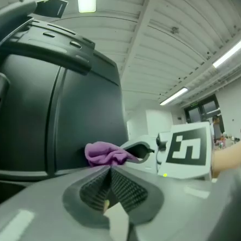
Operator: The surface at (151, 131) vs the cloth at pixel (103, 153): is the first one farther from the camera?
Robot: Yes
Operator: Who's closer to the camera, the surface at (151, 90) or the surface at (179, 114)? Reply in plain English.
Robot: The surface at (151, 90) is in front.
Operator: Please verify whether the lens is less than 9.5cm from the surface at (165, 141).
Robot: No
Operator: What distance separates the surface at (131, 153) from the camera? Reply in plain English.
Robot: The depth is 20.6cm.
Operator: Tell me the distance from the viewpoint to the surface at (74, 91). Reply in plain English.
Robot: That's 20.0cm.
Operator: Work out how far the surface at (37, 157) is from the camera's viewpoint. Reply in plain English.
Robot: Depth: 10.0cm.
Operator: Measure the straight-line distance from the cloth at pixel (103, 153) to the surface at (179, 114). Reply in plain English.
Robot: Around 474.1cm, point to point.
